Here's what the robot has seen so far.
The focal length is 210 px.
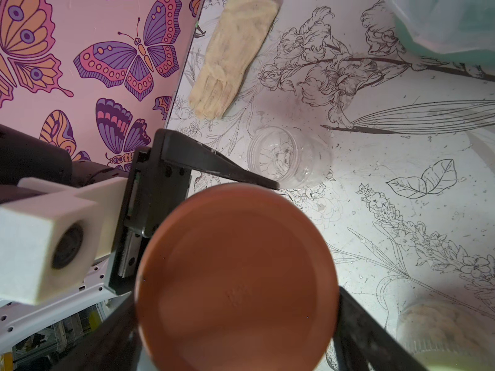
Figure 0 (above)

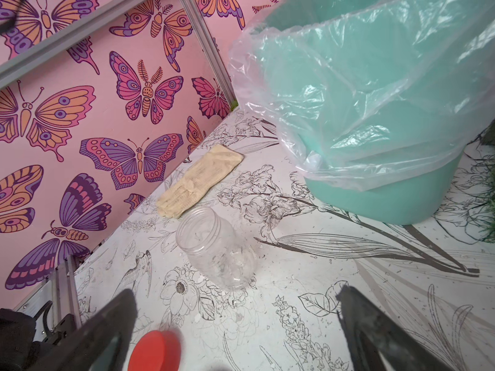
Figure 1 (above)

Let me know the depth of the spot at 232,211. Looks like 44.2 cm.
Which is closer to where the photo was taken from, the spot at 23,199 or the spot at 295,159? The spot at 295,159, I think.
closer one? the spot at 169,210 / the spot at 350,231 Going with the spot at 350,231.
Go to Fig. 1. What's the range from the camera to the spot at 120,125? The camera is 59.1 cm from the spot at 120,125.
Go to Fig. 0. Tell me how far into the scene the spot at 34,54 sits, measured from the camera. That's 38.0 cm.
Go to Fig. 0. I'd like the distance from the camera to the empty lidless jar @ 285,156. Maybe 23.0 cm.
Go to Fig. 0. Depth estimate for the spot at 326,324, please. Roughly 8.3 cm.
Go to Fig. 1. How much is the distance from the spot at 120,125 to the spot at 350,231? About 63.4 cm apart.
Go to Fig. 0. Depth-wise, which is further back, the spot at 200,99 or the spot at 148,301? That would be the spot at 200,99.
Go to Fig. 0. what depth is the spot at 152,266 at It's about 7.8 cm away.
